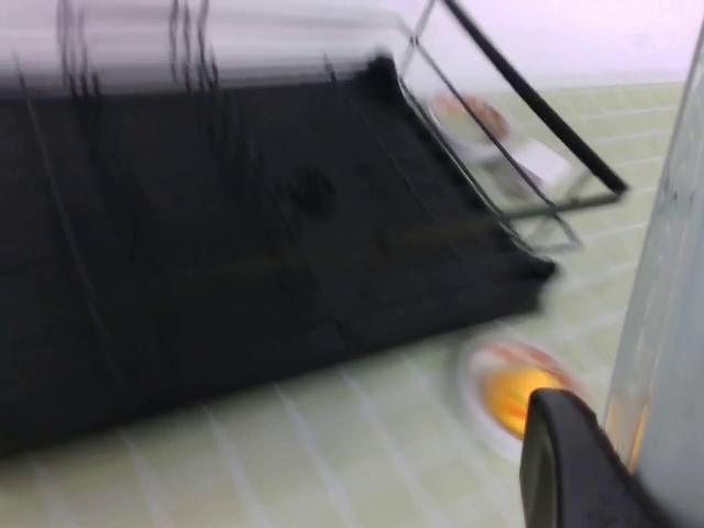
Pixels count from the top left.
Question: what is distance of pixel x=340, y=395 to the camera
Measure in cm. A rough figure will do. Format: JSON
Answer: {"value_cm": 48}

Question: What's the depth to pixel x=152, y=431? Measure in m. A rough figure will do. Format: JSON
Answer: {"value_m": 0.42}

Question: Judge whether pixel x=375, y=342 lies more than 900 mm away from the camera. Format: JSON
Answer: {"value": false}

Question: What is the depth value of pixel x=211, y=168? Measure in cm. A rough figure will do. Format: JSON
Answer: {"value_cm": 56}

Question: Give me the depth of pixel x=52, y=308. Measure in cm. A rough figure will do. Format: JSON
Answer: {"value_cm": 43}

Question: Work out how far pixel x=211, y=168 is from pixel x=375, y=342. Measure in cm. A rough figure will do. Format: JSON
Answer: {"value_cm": 21}

